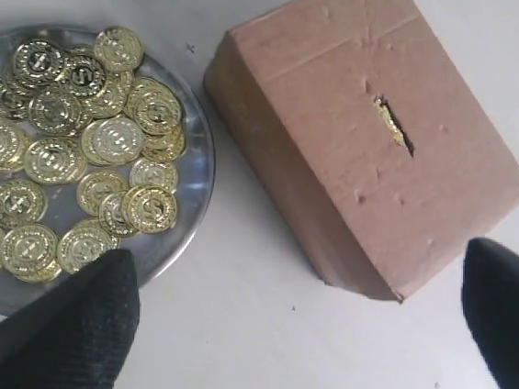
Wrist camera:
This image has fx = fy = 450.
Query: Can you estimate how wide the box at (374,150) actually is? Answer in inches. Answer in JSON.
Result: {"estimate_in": 6}
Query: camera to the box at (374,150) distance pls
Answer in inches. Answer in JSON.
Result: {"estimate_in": 11}
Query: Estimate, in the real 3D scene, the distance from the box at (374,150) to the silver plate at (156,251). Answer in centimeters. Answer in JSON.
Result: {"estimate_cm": 17}
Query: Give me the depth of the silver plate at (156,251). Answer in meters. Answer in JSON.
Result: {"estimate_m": 0.32}
